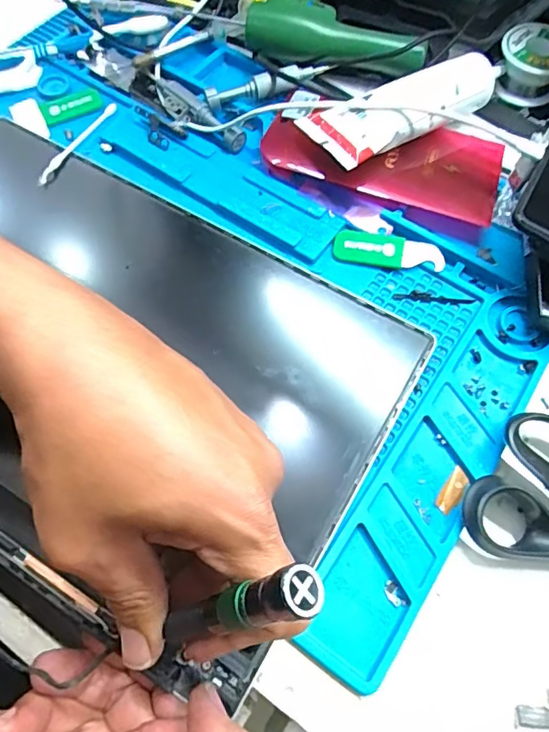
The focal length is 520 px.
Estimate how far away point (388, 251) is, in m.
0.334
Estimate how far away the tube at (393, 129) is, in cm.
36.1
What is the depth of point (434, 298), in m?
0.325
